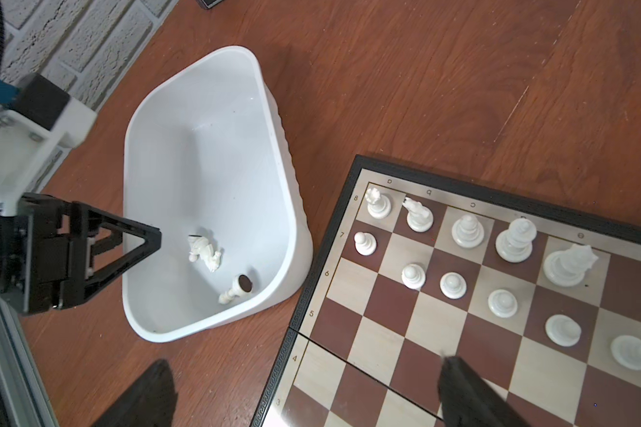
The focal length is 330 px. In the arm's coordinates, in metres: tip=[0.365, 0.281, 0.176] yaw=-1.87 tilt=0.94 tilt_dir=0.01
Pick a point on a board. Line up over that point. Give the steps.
Board: pixel (529, 379)
Spot straight below the gripper: (389, 354)
Gap right in the image ≈ 0.079 m
Gap up in the image ≈ -0.013 m
Image right, in the arm's axes = (cos(yaw), sin(yaw)) = (cos(-1.87), sin(-1.87)) = (-0.295, -0.956)
Image up, in the arm's axes = (-sin(yaw), cos(yaw)) = (0.956, -0.295)
Move = gap right × image right + gap up × image up = 0.079 × (-0.295, -0.956) + (-0.013) × (0.956, -0.295) = (-0.036, -0.072) m
Target = tip + move = (0.365, 0.281) + (-0.036, -0.072) = (0.329, 0.209) m
Distance to move = √((-0.036)² + (-0.072)²) = 0.080 m
Already lined up (within 0.02 m)? 0.080 ≥ 0.02, so no
